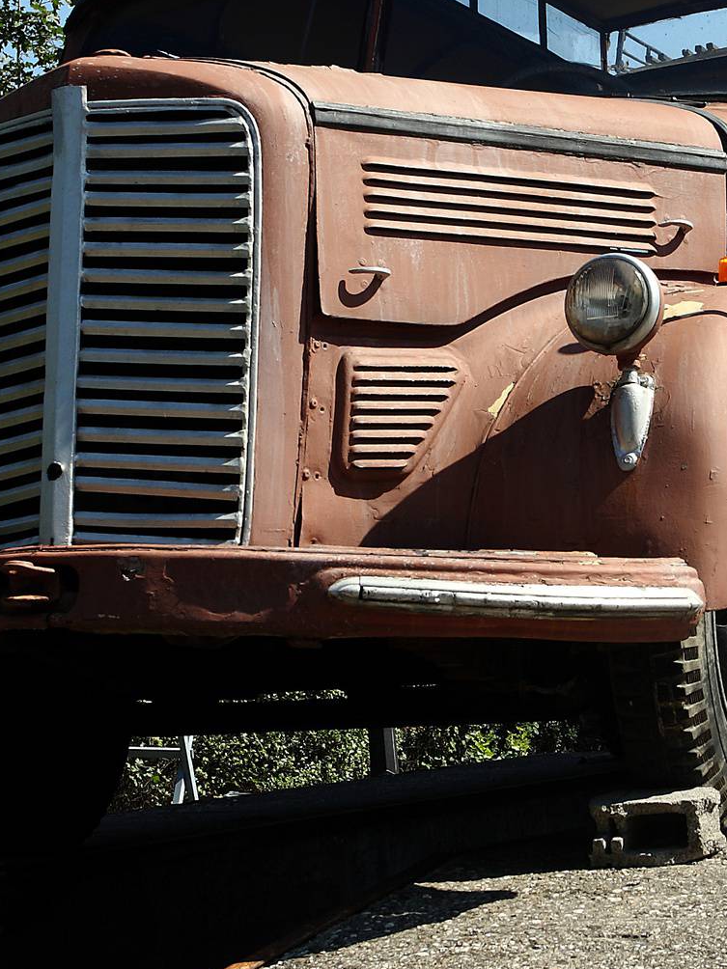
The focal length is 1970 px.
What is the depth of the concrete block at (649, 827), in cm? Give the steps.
Edges: (590, 851), (724, 836)
Real span ≈ 32.1 cm
Apparent span = √((724 − 590)² + (851 − 836)²) = 135 px
Distance = focal length × real span ÷ apparent span = 1970 × 32.1 ÷ 135 = 468.4 cm
